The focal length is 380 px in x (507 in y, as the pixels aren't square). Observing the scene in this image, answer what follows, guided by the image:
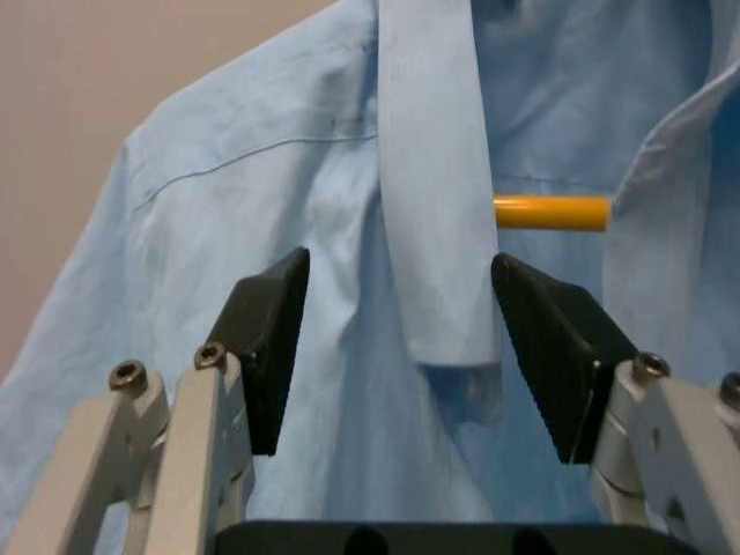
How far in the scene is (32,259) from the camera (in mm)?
389

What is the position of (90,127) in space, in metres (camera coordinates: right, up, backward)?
(-0.320, 0.133, -0.428)

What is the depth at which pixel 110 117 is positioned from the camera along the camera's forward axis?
17.36 inches

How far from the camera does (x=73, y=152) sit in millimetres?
416

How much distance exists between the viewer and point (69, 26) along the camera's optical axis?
0.419 m

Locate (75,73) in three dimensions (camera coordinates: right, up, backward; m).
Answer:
(-0.331, 0.177, -0.420)

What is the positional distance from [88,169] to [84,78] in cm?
7.9

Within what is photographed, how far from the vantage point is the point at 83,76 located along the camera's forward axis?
42.5 centimetres

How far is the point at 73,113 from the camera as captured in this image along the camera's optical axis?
1.370ft

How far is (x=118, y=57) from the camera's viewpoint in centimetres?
44.8

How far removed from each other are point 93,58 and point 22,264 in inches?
7.55

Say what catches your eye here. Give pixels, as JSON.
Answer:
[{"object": "hanger bar", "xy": [553, 213]}]

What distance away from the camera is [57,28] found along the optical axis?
1.352ft
